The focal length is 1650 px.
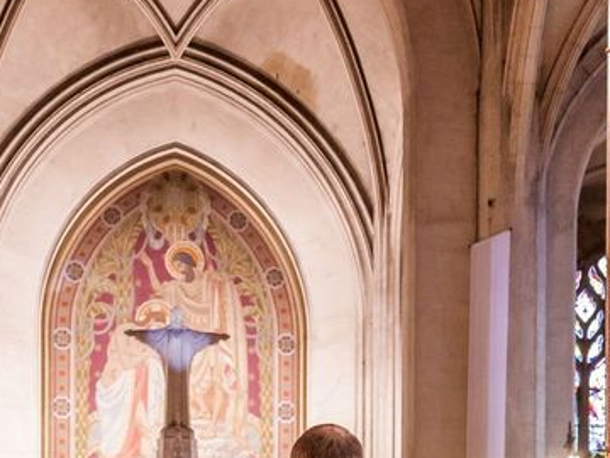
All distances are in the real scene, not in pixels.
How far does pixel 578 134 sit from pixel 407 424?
451 cm

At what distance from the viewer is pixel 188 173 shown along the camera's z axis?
2537 cm

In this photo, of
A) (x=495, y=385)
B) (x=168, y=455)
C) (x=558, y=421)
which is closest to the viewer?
(x=495, y=385)

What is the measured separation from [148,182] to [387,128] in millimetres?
4703

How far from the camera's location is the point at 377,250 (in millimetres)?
23777

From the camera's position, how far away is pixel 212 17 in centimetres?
2287

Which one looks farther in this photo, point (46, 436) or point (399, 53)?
point (46, 436)

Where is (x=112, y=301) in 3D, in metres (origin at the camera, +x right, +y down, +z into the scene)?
(-2.91, 1.09, 24.99)

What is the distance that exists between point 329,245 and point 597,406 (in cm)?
459

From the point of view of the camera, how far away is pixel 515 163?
1499cm

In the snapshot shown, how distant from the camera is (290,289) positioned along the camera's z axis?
82.4 feet

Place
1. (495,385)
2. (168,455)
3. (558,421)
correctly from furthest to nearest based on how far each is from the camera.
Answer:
(168,455) > (558,421) > (495,385)

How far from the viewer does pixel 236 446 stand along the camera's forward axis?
80.9ft

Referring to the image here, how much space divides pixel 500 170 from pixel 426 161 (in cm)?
75

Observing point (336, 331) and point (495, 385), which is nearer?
point (495, 385)

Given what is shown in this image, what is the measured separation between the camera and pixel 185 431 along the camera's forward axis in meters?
21.6

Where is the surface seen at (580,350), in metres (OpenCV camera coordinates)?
(4.08, 1.79, 24.55)

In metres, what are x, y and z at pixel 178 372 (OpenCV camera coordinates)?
(-1.68, 1.90, 21.90)

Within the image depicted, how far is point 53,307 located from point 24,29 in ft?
15.4

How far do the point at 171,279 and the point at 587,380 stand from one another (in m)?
6.40

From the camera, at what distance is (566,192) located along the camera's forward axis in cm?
1781

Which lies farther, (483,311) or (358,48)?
(358,48)

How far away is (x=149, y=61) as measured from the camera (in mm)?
23294
